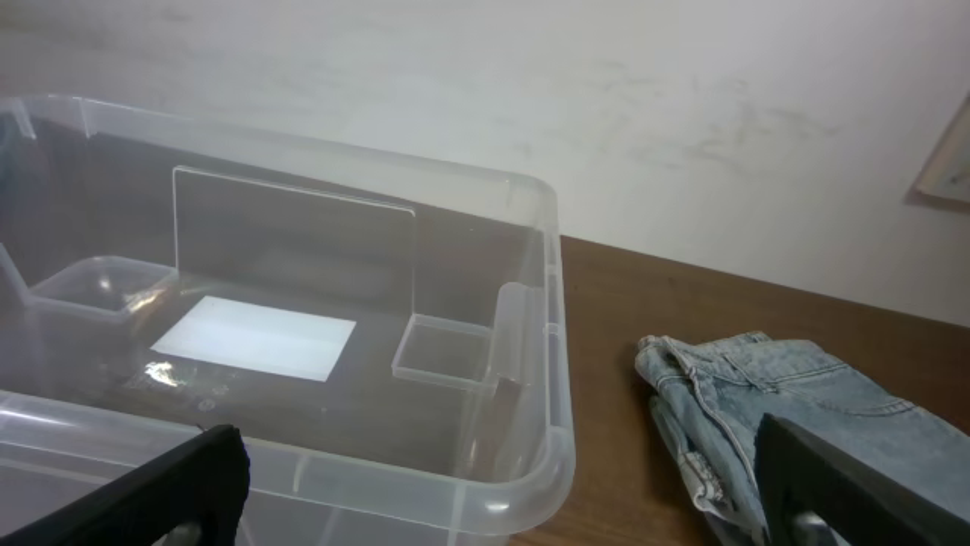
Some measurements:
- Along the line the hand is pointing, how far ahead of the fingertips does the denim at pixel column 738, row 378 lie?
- 22.4 centimetres
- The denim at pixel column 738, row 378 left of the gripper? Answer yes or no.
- No
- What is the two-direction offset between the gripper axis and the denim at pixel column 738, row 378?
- Right by 18.8 centimetres / down by 15.0 centimetres
